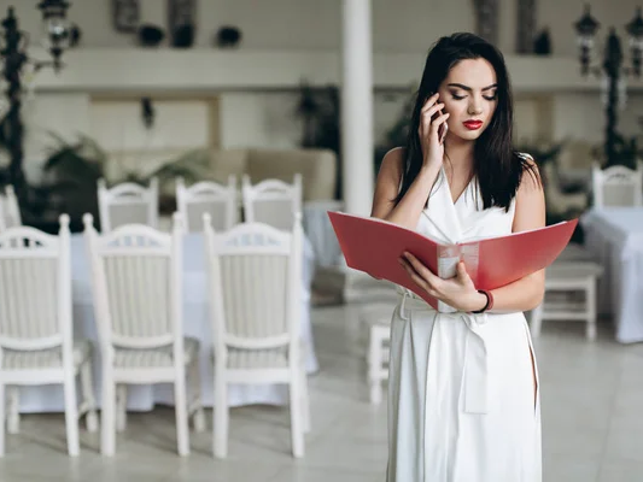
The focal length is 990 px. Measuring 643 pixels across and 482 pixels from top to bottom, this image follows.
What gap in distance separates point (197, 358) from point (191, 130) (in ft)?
24.0

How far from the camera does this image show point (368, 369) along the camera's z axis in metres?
5.41

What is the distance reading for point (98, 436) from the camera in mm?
4620

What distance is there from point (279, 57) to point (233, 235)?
725cm

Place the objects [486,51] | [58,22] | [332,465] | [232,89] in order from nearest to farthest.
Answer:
[486,51], [332,465], [58,22], [232,89]

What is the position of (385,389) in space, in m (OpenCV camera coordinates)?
(0.35, 0.81, 5.36)

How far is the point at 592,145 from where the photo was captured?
12060mm

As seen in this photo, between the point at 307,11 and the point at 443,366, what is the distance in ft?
32.7

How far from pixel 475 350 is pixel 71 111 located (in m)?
9.17

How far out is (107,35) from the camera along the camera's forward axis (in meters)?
10.8

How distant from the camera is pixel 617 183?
7509 millimetres

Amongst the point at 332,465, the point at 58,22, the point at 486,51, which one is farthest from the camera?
the point at 58,22

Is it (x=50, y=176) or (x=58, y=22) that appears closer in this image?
(x=58, y=22)

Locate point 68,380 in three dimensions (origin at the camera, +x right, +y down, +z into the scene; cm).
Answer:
(-109, 60, 428)

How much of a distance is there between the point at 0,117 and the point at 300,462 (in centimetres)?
689

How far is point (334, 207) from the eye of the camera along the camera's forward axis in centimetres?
937

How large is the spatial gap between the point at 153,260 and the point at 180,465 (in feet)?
2.89

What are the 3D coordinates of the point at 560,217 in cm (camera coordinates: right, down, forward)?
(208, -20, 862)

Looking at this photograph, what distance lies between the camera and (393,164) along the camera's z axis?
2216 millimetres

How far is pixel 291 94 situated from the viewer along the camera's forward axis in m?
11.5

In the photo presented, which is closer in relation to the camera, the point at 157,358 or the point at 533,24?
the point at 157,358

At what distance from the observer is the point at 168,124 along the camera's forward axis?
1147cm
